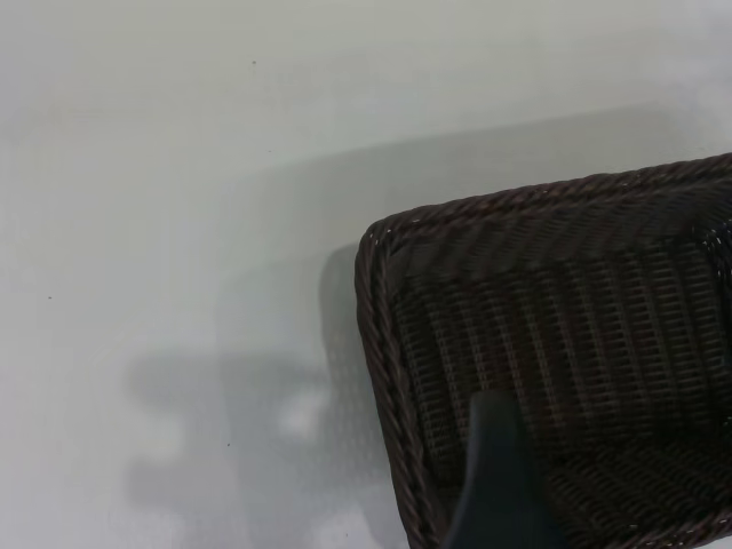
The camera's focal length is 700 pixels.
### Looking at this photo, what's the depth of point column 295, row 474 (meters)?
Around 0.431 meters.

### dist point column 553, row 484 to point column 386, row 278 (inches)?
Somewhere around 6.8 inches.

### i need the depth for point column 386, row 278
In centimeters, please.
About 36.5 centimeters from the camera.

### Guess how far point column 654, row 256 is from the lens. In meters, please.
Depth: 0.480 meters.

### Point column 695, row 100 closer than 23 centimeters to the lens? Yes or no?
no

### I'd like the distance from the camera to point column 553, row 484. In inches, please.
Around 16.8 inches.

